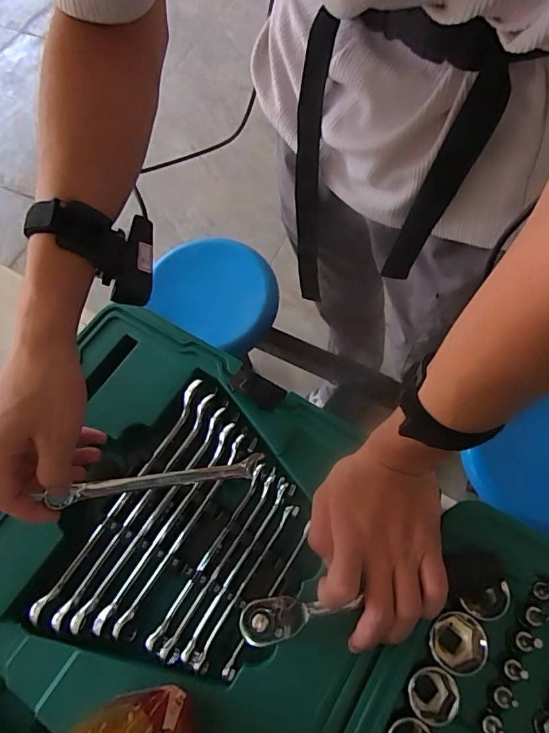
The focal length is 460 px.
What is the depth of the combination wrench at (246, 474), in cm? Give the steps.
Edge pixels: (254, 454), (146, 647)
Real size across the view: about 18.5 cm
Size in pixels = sqrt((254 - 146)^2 + (647 - 454)^2) = 221 px
Distance from the camera = focal length * real size / size in pixels = 460 * 18.5 / 221 = 38.5 cm
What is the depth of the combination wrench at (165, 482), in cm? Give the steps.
Edge pixels: (41, 501), (256, 465)
Real size across the view: about 18.2 cm
Size in pixels = sqrt((256 - 41)^2 + (501 - 465)^2) = 218 px
Distance from the camera = focal length * real size / size in pixels = 460 * 18.2 / 218 = 38.4 cm
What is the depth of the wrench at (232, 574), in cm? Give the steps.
Edge pixels: (286, 483), (182, 661)
Real size across the view: about 17.1 cm
Size in pixels = sqrt((286 - 182)^2 + (661 - 483)^2) = 206 px
Distance from the camera = focal length * real size / size in pixels = 460 * 17.1 / 206 = 38.2 cm
